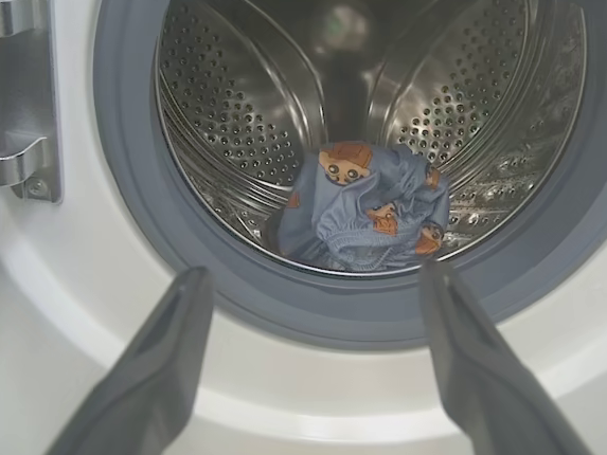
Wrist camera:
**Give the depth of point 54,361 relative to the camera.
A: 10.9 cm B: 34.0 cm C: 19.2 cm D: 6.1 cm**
B

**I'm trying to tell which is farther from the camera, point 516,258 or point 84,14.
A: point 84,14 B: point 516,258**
B

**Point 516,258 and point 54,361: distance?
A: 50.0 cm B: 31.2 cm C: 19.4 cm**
B

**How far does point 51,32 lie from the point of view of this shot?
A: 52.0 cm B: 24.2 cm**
B

